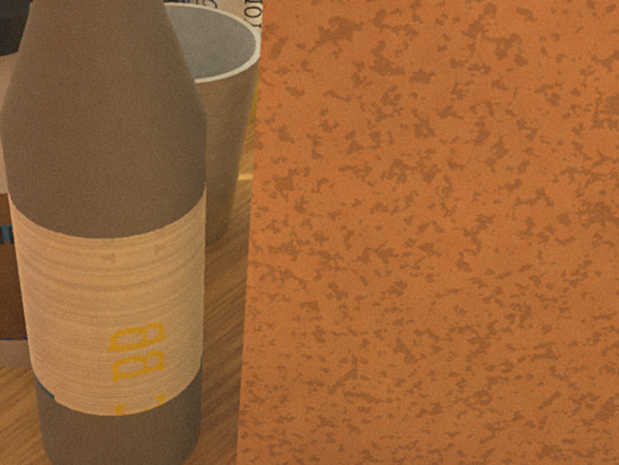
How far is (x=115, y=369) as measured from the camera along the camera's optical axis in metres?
0.300

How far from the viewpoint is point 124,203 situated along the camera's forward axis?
0.860 feet

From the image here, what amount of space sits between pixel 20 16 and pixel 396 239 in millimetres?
147

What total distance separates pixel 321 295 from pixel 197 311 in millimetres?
51

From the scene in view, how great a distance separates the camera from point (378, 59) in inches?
9.29

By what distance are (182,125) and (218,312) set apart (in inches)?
6.52

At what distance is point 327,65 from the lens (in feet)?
0.781

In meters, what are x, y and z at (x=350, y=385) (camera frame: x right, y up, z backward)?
(0.013, -0.050, -0.307)

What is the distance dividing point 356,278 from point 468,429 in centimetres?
7.5

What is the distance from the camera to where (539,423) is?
31.2 cm

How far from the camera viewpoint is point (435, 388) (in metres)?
0.305

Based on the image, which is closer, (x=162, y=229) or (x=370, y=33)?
(x=370, y=33)

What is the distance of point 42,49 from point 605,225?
0.526 ft

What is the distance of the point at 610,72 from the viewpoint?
0.765 feet

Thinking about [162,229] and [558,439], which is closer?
[162,229]

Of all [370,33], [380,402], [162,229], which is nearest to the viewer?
[370,33]

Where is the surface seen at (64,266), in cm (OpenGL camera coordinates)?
(-7.2, -1.0, -27.6)

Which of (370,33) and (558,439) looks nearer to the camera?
(370,33)

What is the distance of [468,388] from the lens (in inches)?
11.98

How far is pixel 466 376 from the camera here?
0.301 metres

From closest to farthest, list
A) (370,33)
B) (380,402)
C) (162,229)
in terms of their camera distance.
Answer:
(370,33) → (162,229) → (380,402)

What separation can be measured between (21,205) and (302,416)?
11.6 centimetres

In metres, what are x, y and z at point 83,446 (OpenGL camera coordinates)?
(-0.078, -0.074, -0.325)
